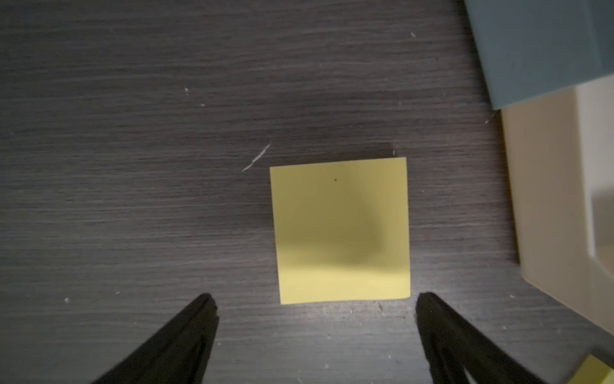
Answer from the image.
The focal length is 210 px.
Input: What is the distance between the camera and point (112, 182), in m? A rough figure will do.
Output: 0.13 m
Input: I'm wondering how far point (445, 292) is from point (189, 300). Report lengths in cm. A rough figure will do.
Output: 16 cm
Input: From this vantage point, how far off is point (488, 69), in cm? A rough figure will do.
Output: 11 cm
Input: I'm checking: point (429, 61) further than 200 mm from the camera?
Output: no
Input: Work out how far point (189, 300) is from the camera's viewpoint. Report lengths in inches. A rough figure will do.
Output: 6 in
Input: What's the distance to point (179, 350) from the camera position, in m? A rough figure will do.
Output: 0.07 m
